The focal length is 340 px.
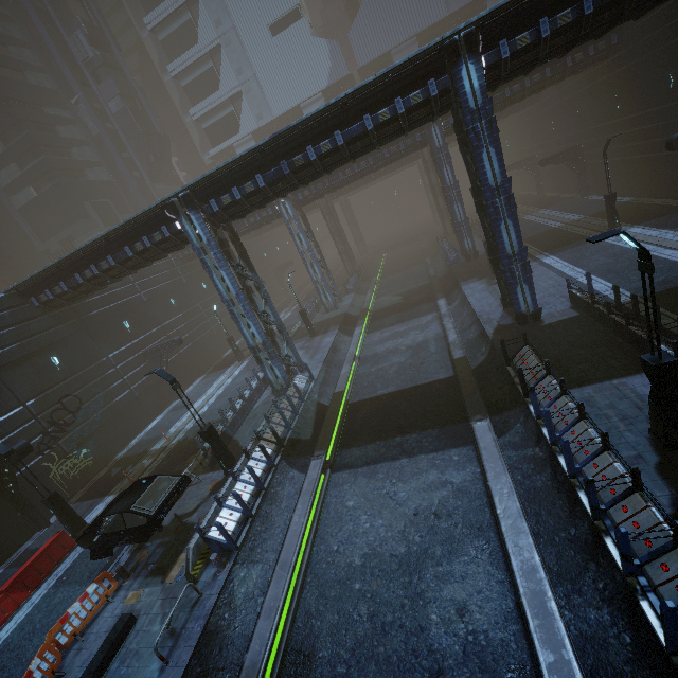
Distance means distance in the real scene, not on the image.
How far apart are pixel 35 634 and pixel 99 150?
57704 millimetres

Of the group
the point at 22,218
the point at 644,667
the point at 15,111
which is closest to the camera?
the point at 644,667

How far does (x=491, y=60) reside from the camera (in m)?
12.5

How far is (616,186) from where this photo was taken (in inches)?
1144

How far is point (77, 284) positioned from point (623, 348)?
27.0 meters

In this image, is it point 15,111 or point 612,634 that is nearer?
point 612,634

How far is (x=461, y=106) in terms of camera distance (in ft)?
45.3

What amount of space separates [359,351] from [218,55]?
169 ft

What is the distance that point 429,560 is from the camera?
9.36 metres

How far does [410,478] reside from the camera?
40.2ft

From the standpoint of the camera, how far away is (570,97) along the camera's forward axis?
3098 centimetres

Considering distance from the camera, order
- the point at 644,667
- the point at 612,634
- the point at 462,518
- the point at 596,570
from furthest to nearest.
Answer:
the point at 462,518
the point at 596,570
the point at 612,634
the point at 644,667

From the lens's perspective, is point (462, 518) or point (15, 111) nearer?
point (462, 518)

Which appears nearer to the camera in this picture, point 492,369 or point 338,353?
point 492,369

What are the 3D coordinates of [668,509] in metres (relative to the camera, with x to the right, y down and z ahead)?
(6.99, 3.60, 7.18)

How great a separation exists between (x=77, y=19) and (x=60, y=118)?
13288mm

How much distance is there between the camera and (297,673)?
8.27m

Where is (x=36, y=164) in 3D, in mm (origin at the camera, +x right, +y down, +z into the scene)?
(-37026, -21334, 41500)

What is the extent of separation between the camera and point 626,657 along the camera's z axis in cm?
605

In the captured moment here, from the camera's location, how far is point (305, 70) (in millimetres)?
47031

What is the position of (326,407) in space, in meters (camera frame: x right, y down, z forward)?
(-0.68, 3.83, 18.98)

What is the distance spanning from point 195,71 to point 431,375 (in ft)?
191

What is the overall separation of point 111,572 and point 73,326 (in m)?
17.7
